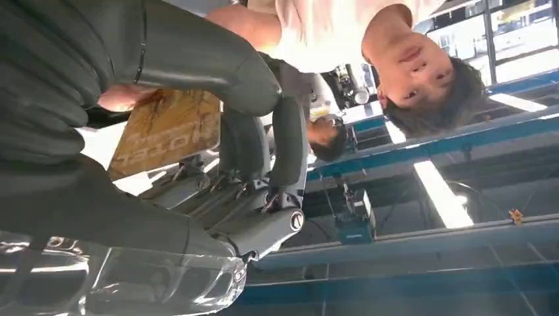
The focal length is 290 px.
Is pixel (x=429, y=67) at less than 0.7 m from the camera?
yes
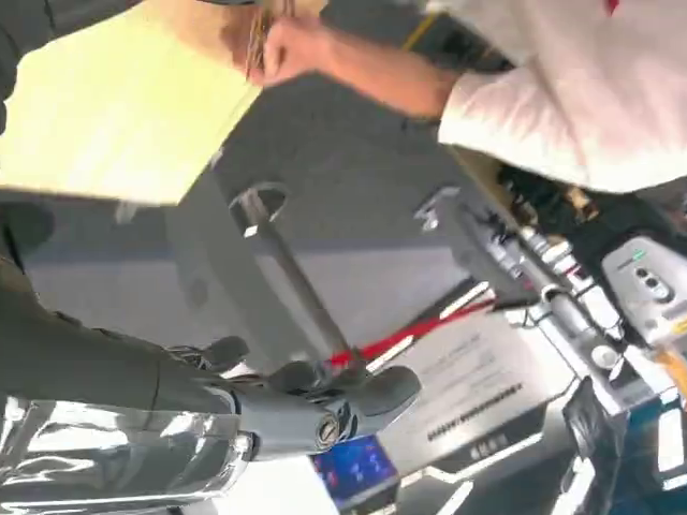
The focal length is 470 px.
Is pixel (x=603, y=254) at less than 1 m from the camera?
no
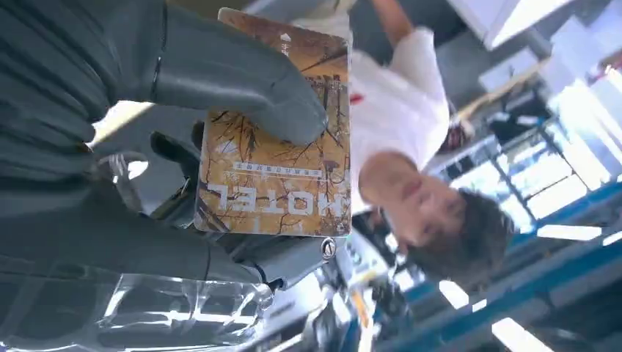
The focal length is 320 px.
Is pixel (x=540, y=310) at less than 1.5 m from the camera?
no
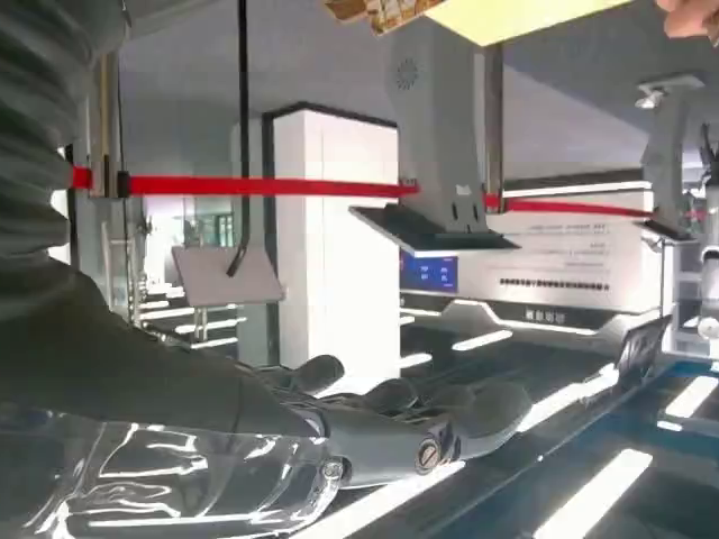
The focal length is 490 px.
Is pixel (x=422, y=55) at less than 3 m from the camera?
yes
